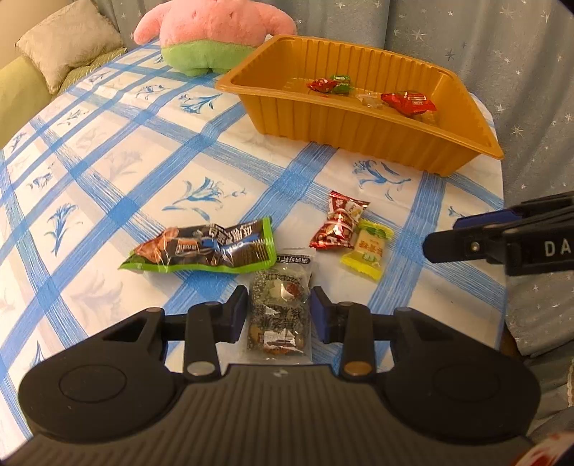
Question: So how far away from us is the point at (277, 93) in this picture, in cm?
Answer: Estimated at 20.0cm.

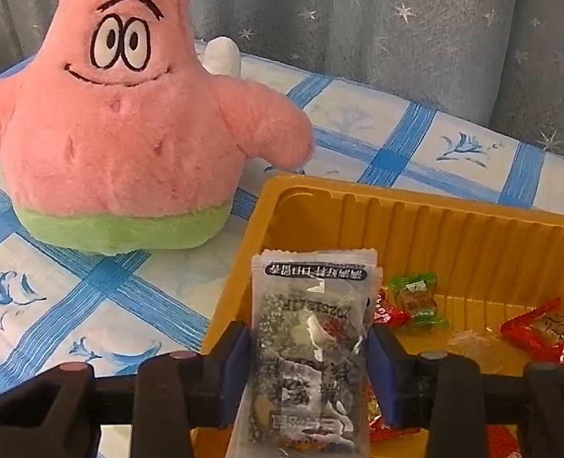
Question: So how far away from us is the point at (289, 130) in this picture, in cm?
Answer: Estimated at 32.6cm.

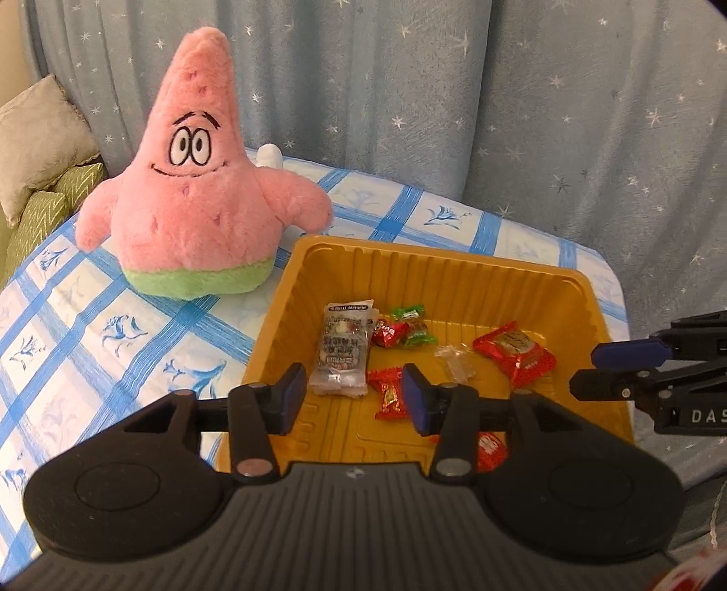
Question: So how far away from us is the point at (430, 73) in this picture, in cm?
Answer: Estimated at 34.0cm.

